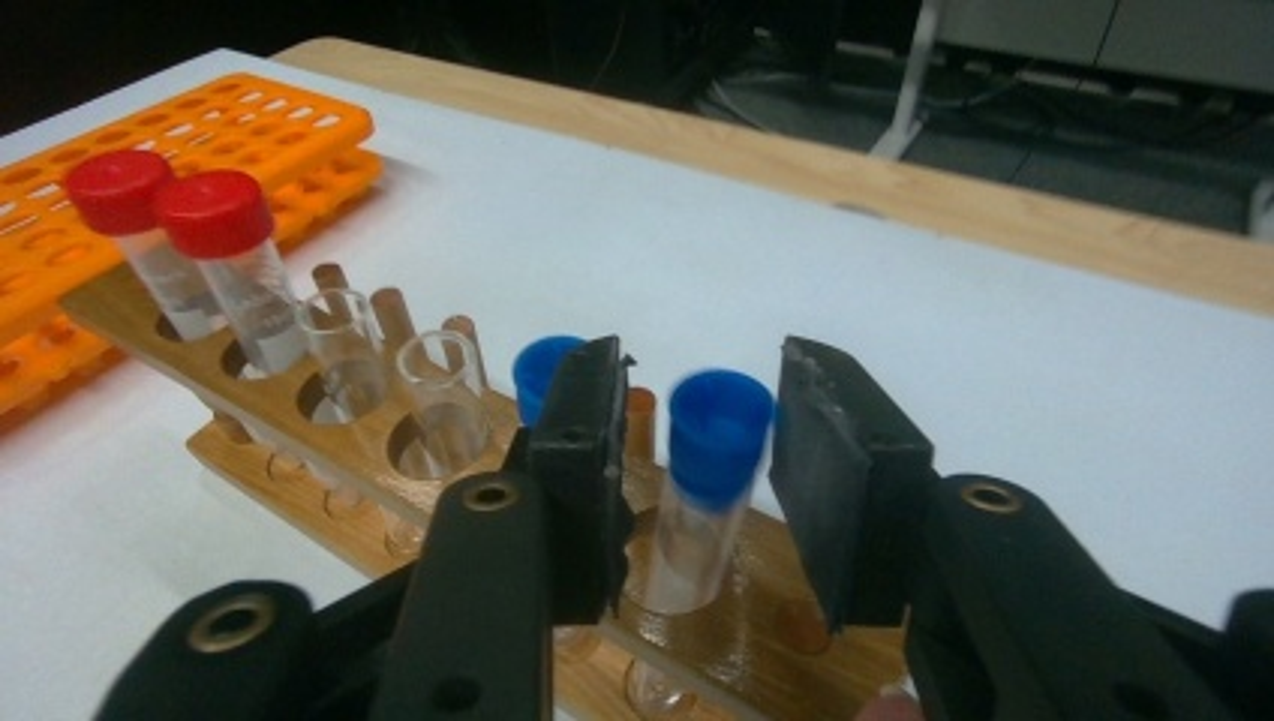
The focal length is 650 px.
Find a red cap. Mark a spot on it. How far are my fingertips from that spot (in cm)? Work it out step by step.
Where the fingertips would meet: at (687, 409), depth ~ 11.2 cm
Red cap: at (214, 217), depth ~ 13.3 cm
Ahead = object depth - fingertip depth = 13.3 - 11.2 = 2.1 cm
Right of the fingertips ~ -9.5 cm
Down from the fingertips ~ -3.8 cm
Total distance = sqrt(ahead**2 + right**2 + down**2) = sqrt(2.1**2 + (-9.5)**2 + (-3.8)**2) = 10.4 cm
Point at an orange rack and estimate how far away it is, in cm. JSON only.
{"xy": [250, 124], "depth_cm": 34.7}
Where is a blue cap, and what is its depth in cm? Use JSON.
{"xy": [719, 473], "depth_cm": 8.8}
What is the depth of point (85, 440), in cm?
26.2
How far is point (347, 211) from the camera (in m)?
0.37
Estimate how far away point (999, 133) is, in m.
1.61
